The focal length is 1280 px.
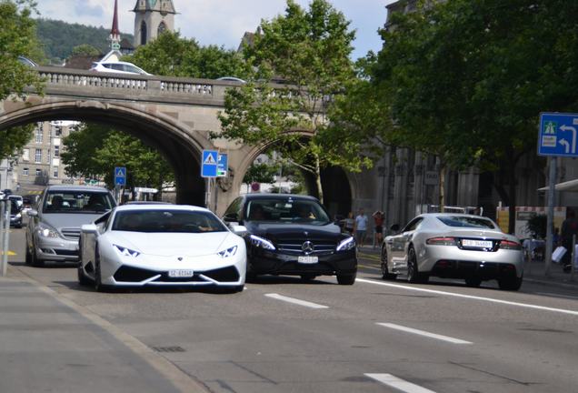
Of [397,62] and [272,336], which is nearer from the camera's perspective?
[272,336]

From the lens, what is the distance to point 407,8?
208 feet

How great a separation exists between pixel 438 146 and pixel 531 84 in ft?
42.6

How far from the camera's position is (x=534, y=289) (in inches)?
967

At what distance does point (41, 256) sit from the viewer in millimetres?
24672

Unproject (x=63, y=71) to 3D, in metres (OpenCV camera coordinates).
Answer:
(-10.02, -5.54, 56.88)

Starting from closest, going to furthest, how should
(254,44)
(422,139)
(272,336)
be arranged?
(272,336) < (422,139) < (254,44)

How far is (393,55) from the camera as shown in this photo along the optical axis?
127ft

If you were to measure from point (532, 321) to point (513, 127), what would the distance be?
18290 mm

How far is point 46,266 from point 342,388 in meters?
18.6

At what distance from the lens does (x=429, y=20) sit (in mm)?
43094

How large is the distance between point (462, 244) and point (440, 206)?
2276 cm

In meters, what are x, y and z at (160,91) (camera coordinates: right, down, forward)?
(-5.95, -4.86, 59.31)

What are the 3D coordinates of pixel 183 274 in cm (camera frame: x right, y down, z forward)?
(-135, 99, 1634)

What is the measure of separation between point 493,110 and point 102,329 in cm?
2269

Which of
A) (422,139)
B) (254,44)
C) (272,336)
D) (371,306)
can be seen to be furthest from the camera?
(254,44)

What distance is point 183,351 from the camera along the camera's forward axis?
33.3 feet

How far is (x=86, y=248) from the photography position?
59.1ft

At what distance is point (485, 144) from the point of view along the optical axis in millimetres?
34125

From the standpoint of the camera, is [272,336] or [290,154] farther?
[290,154]

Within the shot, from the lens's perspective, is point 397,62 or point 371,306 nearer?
point 371,306

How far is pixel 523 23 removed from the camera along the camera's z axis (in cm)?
3362

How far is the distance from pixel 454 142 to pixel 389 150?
2179cm
